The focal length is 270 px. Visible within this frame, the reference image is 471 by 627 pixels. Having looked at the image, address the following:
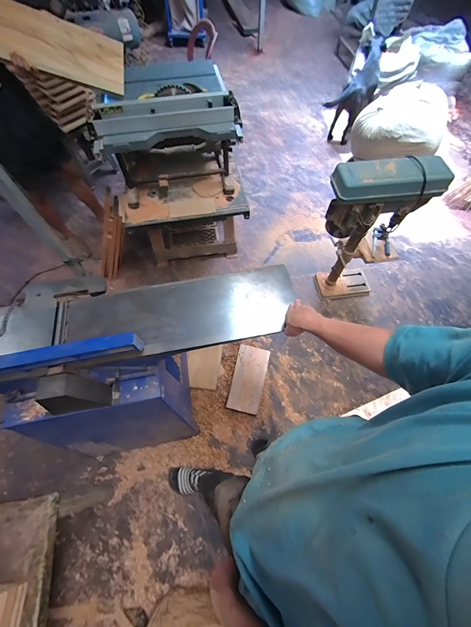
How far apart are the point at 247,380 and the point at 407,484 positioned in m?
1.313

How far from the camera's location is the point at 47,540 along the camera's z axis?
0.830 meters

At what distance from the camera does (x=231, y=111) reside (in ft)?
3.911

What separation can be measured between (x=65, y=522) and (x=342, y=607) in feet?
5.162

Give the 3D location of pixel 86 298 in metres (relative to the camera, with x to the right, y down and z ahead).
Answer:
(-0.482, -0.050, 0.872)

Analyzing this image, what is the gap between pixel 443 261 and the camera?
2.072m

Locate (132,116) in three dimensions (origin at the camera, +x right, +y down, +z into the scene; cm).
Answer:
(-45.1, -86.1, 117.4)

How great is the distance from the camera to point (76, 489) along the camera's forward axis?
1333mm

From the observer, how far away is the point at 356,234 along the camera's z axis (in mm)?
1380

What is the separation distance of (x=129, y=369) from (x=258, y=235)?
1.603 m

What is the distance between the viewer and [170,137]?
1216mm

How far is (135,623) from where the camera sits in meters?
1.112

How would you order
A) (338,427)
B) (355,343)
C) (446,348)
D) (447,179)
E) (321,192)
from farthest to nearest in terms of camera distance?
1. (321,192)
2. (447,179)
3. (355,343)
4. (338,427)
5. (446,348)

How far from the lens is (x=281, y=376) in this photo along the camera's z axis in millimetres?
1586

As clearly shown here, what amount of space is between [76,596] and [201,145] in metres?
2.073

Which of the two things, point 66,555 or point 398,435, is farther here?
point 66,555

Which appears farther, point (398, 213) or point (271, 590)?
point (398, 213)

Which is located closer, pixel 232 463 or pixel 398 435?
pixel 398 435

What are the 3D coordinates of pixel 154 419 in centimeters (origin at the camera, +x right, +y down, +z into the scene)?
(-31.1, 40.8, 103.2)

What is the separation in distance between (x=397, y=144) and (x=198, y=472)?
2.740 metres

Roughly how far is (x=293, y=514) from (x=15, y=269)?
2.452 metres

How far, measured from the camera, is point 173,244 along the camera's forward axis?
1.976 m

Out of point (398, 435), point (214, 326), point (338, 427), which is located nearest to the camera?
point (398, 435)
